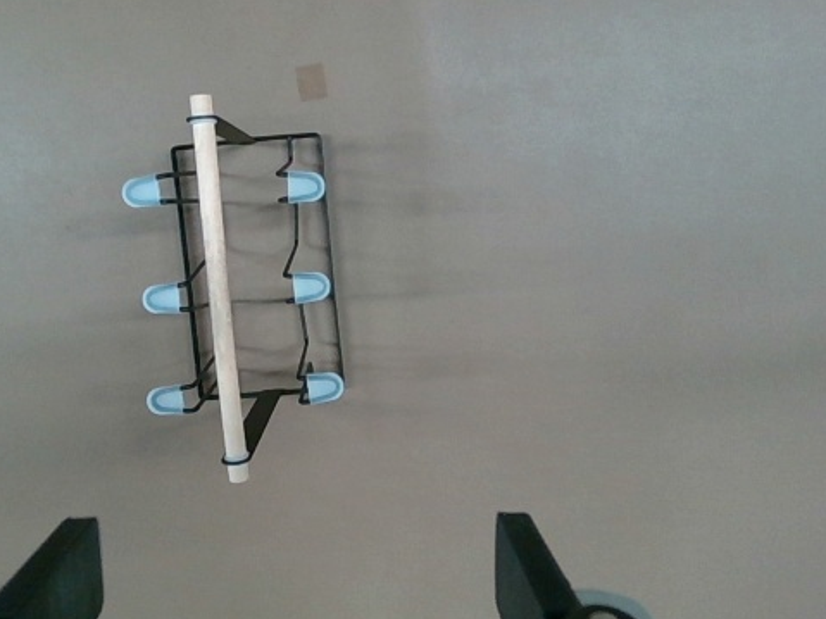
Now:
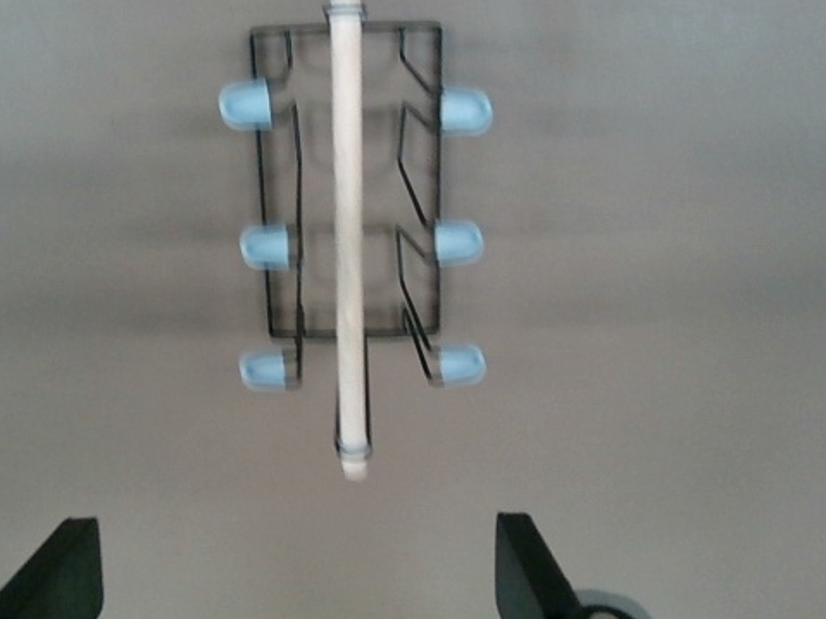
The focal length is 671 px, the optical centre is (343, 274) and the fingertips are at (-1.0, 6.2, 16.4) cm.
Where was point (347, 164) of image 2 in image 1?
[209, 225]
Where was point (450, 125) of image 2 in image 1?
[298, 198]
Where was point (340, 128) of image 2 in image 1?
[203, 199]
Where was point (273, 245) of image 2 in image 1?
[167, 297]
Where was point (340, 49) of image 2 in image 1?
[199, 143]
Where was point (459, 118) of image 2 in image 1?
[302, 192]
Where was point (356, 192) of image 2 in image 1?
[218, 246]
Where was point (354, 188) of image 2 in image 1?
[217, 243]
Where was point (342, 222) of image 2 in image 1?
[209, 271]
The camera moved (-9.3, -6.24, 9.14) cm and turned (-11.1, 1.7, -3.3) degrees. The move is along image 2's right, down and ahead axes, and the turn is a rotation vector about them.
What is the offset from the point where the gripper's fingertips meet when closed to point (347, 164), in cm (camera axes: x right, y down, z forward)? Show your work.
In image 1: (209, 225)
Lens distortion: small
Corrected for the turn = (209, 225) rotated by (11.1, -1.7, 3.3) degrees = (190, 81)
Parallax in x = 190 - 347 = -157 px
Pixels from centre = 190 - 343 = -153 px
Depth = (focal length * move right - pixels from centre * move ahead) / parallax = (671 * (-9.3) - (-153) * 9.14) / (-157) = (-6240.3 - (-1398.42)) / (-157) = -4841.88 / (-157) = 30.8 cm
Right of the camera = (x - centre x) * depth / focal length = (347 - 343) * 30.8 / 671 = 0.2 cm
Down from the camera = (y - centre y) * depth / focal length = (164 - 274) * 30.8 / 671 = -5.0 cm
From the fingertips = (right, down, depth) - fingertips = (0.2, -5.0, 30.8) - (-1.0, 6.2, 16.4) = (1.2, -11.2, 14.4) cm
Between the fingers? no
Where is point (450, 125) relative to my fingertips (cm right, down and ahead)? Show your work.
In image 1: (298, 198)
Lens distortion: small
Corrected for the turn = (298, 198) rotated by (11.1, -1.7, 3.3) degrees = (284, 58)
Parallax in x = 284 - 450 = -166 px
Pixels from centre = 284 - 343 = -59 px
Depth = (focal length * move right - pixels from centre * move ahead) / parallax = (671 * (-9.3) - (-59) * 9.14) / (-166) = (-6240.3 - (-539.26)) / (-166) = -5701.04 / (-166) = 34.3 cm
Right of the camera = (x - centre x) * depth / focal length = (450 - 343) * 34.3 / 671 = 5.5 cm
Down from the camera = (y - centre y) * depth / focal length = (125 - 274) * 34.3 / 671 = -7.6 cm
From the fingertips = (right, down, depth) - fingertips = (5.5, -7.6, 34.3) - (-1.0, 6.2, 16.4) = (6.5, -13.8, 17.9) cm
Between the fingers? no
